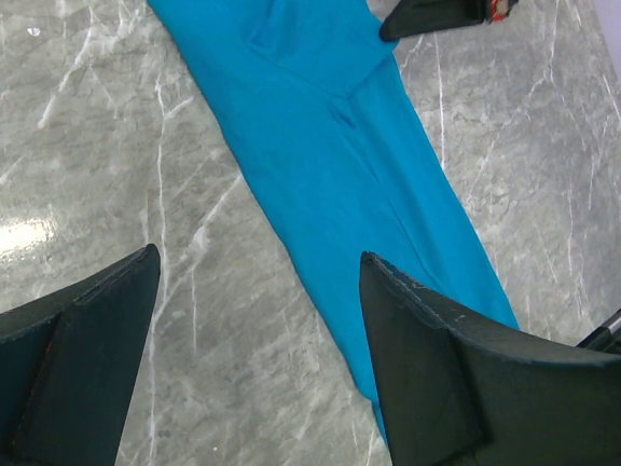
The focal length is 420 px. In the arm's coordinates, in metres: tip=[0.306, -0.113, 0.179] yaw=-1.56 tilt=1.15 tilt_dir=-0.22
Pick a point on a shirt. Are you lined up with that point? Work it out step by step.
Shirt: pixel (341, 152)
Where the gripper would land if it went straight down: (161, 278)
Gap right in the image ≈ 0.150 m
Gap up in the image ≈ 0.116 m
Image right, in the arm's axes = (cos(yaw), sin(yaw)) = (cos(-1.56), sin(-1.56)) = (0.011, -1.000)
Image up, in the arm's axes = (-sin(yaw), cos(yaw)) = (1.000, 0.011)
Move = gap right · image right + gap up · image up = 0.150 · (0.011, -1.000) + 0.116 · (1.000, 0.011) = (0.118, -0.149) m
New position = tip + move = (0.306, -0.113) + (0.118, -0.149) = (0.424, -0.262) m
Length of the move = √(0.118² + (-0.149)²) = 0.190 m
Lined up (within 0.02 m)? 0.190 ≥ 0.02, so no
